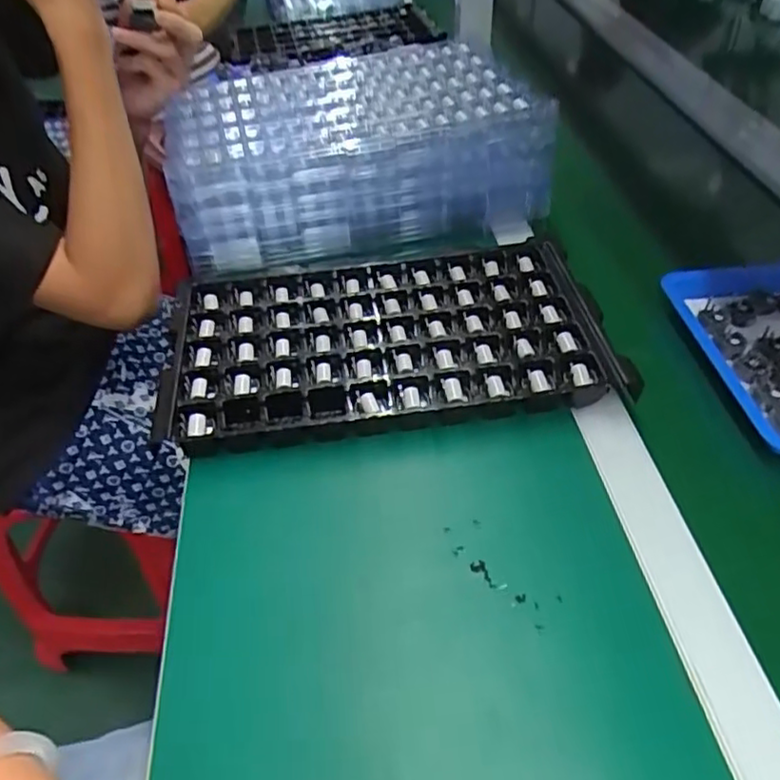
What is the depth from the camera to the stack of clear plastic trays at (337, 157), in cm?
68.7
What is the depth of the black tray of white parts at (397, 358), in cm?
55.3
